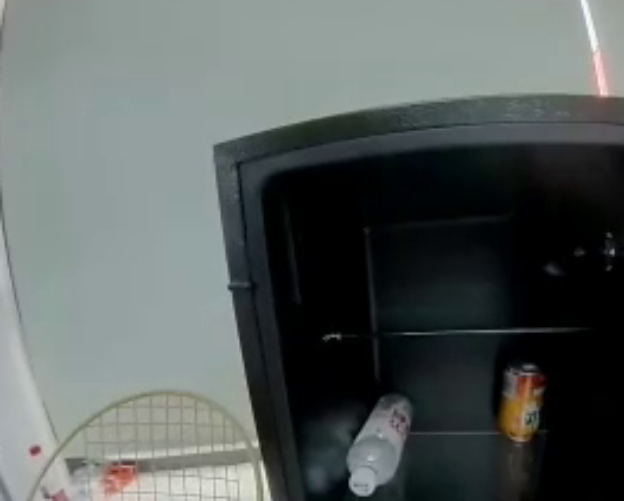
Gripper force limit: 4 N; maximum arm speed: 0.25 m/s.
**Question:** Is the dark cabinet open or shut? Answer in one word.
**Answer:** Open

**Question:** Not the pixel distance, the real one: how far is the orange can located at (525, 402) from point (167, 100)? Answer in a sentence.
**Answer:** The real-world distance between the orange can located at (525, 402) and point (167, 100) is approximately 39 inches.

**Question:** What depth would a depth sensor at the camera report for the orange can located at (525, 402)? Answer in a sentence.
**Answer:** The image puts the orange can located at (525, 402) at a depth of 17 inches.

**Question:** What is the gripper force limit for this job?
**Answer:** 4 N

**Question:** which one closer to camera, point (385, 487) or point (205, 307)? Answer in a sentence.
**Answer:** In the comparison between point (385, 487) and point (205, 307), the closer to the camera is point (385, 487).

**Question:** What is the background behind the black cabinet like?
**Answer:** It is a plain, pale grey-green surface.

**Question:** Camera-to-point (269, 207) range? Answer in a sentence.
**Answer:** Point (269, 207) has a depth from the camera of 11 inches.

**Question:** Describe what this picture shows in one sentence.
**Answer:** A dark box-like cabinet holds a plastic bottle and a drink can, with part of a stringed racket at the lower left and a plain pale surface behind.

